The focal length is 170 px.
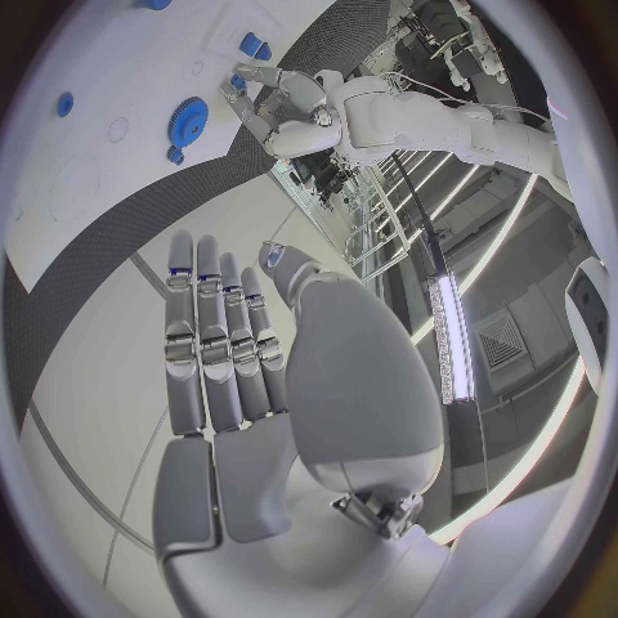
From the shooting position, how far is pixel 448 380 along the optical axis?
17.29 inches
